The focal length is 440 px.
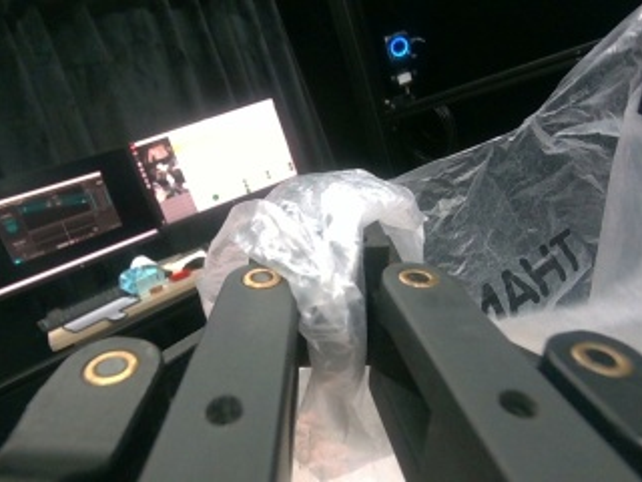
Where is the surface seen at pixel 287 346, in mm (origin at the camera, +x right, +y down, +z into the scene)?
(-5, 15, 64)

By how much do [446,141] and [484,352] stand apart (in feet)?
5.015

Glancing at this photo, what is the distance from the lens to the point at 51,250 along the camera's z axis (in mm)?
1399

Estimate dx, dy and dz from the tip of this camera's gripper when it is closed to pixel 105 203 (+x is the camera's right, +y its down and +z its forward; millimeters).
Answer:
(-767, -128, 1396)

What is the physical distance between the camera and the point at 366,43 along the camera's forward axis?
4.753ft

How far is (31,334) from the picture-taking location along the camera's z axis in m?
1.568

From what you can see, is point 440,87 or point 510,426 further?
point 440,87

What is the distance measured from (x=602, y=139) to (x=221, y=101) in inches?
81.60

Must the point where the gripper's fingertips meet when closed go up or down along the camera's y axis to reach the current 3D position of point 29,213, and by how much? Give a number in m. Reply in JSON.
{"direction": "up", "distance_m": 0.085}

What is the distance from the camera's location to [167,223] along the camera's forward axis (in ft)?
5.338

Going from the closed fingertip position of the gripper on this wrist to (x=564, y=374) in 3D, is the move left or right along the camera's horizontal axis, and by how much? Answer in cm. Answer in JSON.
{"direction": "right", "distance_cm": 3.5}

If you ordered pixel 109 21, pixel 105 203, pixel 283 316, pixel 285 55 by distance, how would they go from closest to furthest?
pixel 283 316, pixel 105 203, pixel 109 21, pixel 285 55

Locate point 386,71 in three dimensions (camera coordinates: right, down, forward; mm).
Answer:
(221, -580, 1505)

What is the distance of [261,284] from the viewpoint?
0.079m

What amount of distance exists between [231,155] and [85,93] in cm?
73.0

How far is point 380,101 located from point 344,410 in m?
1.488

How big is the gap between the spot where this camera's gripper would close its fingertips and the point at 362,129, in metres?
1.505

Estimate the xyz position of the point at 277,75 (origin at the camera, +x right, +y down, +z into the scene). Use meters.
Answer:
(-0.221, -0.838, 2.193)

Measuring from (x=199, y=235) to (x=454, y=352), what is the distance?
67.74 inches

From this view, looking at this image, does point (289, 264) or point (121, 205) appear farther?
point (121, 205)

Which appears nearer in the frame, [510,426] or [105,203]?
[510,426]

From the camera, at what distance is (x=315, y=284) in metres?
0.084

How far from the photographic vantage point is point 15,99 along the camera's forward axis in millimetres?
1653

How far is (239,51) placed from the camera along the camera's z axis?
210.6 cm

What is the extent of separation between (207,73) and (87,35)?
53.1 cm

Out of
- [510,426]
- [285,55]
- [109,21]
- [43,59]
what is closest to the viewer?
[510,426]

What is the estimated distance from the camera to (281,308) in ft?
0.238
